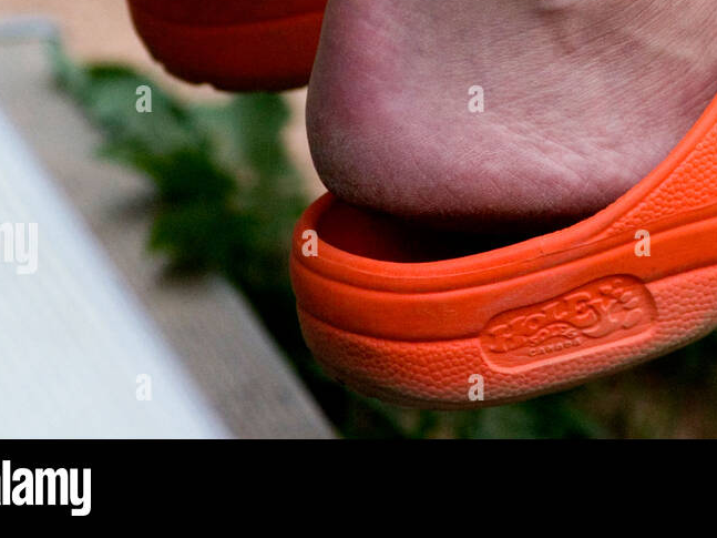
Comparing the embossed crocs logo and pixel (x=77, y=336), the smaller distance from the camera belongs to pixel (x=77, y=336).
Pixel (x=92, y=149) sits 777 millimetres from the camera.
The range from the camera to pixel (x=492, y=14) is 487 millimetres.
